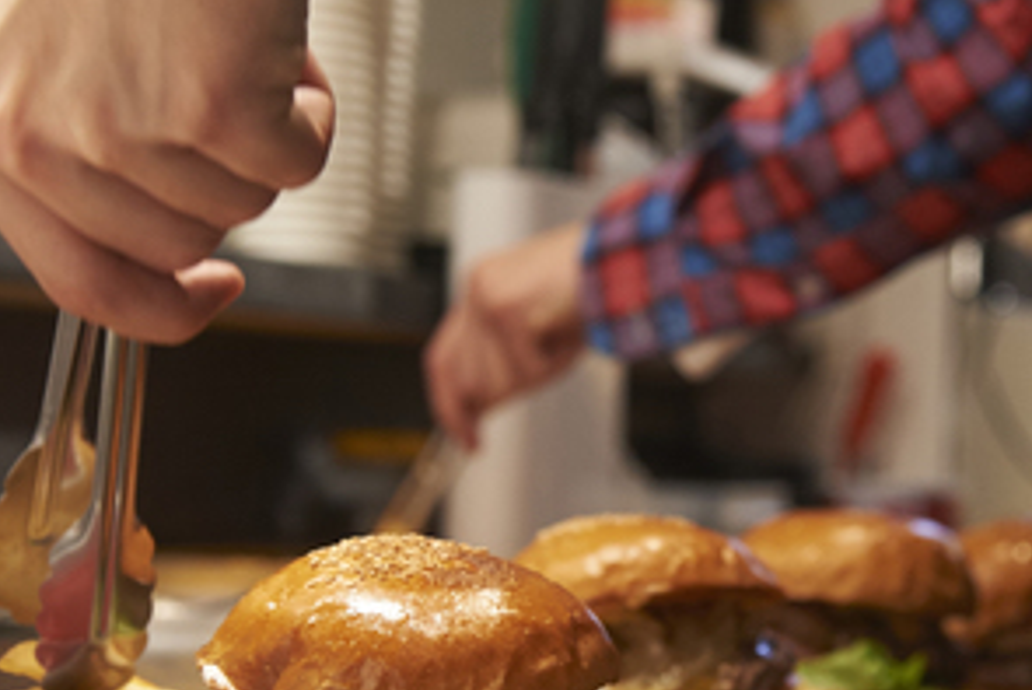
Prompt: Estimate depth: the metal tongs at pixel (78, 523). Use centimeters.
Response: 67.5cm

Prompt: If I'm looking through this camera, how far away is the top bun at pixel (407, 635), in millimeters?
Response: 678mm

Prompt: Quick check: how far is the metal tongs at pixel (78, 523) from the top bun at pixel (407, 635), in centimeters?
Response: 8.6cm

